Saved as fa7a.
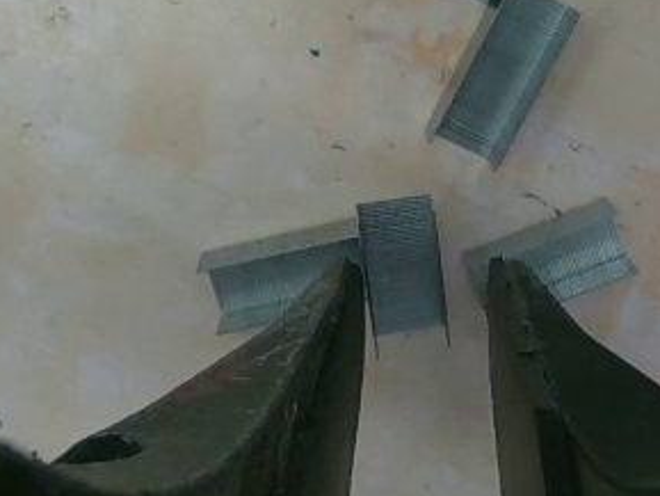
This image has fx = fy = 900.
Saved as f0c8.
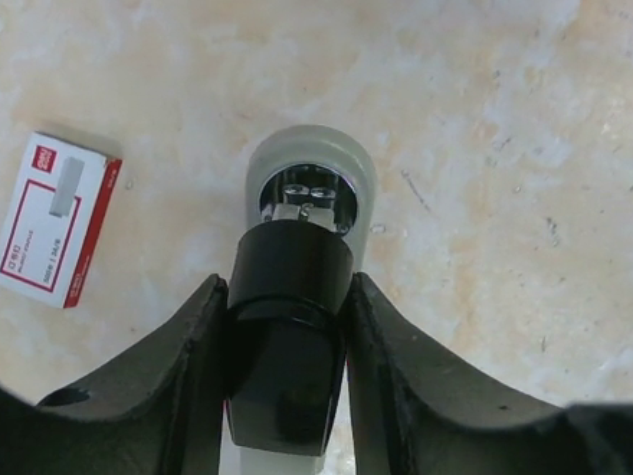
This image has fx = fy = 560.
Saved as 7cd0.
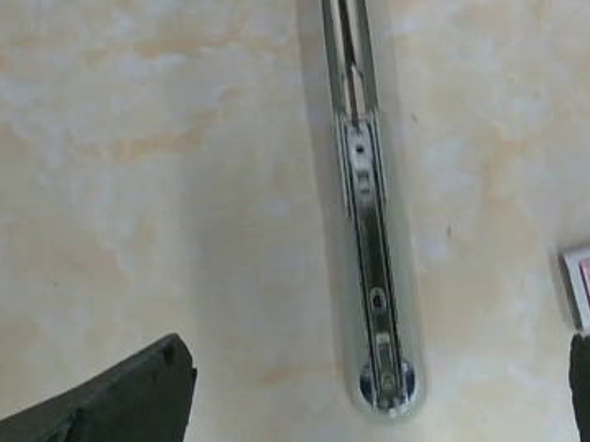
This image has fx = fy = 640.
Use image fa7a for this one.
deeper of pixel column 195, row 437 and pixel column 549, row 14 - pixel column 549, row 14
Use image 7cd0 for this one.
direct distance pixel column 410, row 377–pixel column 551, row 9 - 20.1cm
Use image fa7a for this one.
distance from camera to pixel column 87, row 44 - 14.5cm
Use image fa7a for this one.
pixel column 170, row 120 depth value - 15.1cm
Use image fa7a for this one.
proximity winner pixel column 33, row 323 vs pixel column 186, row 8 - pixel column 186, row 8
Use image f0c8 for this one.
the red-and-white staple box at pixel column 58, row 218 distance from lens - 23.1cm
